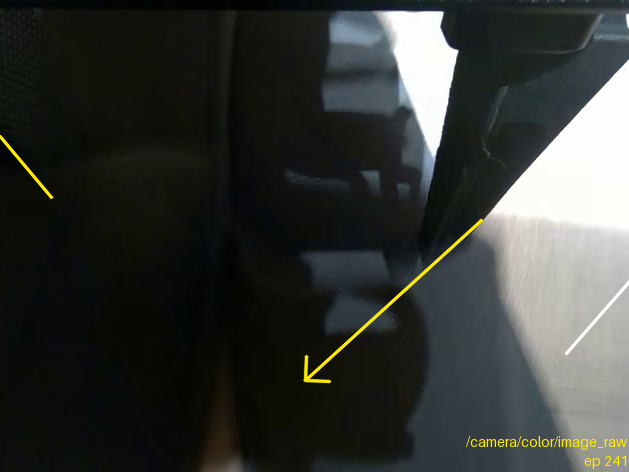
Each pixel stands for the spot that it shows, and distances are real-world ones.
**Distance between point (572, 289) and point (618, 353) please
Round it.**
About 3 centimetres

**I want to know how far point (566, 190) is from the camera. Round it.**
About 16 centimetres

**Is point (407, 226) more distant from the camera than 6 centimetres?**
Yes

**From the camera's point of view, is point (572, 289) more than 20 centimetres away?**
No

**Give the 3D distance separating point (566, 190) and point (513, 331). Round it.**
About 6 centimetres

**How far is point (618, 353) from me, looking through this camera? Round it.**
About 15 centimetres

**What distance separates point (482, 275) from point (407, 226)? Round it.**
About 3 centimetres

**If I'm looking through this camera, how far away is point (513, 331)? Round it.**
About 15 centimetres

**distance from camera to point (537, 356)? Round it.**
About 15 centimetres

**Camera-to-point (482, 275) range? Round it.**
About 14 centimetres

